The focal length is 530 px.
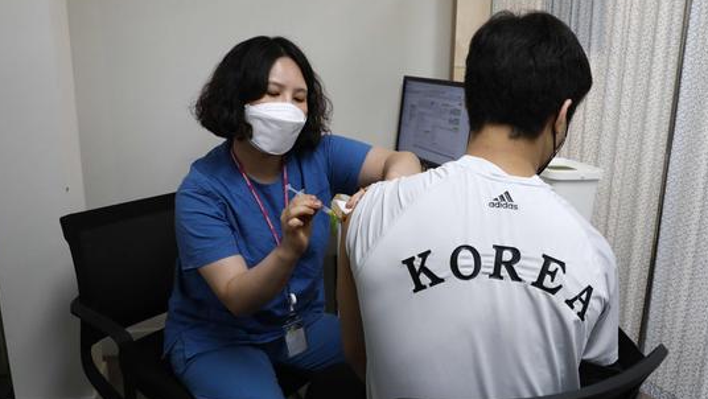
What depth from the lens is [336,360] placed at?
143cm

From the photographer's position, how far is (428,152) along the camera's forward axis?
7.03 feet

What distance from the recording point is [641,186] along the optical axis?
1.80 m

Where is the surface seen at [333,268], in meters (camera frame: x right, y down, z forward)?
(-0.09, 0.30, 2.29)

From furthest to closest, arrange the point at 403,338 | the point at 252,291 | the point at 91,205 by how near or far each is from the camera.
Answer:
the point at 91,205
the point at 252,291
the point at 403,338

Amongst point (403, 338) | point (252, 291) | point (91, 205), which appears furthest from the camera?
point (91, 205)

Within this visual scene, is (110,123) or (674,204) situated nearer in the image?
(674,204)

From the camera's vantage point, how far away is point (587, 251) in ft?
2.54

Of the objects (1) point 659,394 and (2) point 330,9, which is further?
(2) point 330,9

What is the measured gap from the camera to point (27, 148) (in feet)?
5.44

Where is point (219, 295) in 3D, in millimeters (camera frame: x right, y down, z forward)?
(-292, 209, 1168)

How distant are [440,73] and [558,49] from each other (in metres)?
1.65

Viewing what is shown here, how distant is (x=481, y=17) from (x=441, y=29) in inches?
7.2

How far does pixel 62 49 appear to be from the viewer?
170cm

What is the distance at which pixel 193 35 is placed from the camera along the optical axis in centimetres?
212

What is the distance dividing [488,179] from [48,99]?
1448mm

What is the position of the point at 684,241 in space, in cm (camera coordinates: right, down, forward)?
(107, 14, 167)

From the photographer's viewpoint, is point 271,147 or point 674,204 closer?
point 271,147

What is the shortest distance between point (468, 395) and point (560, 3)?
5.69 ft

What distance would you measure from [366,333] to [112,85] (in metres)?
1.70

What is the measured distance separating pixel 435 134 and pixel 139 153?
122 cm

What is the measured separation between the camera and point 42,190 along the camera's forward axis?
170 centimetres

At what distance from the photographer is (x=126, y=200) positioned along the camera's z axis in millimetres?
2226
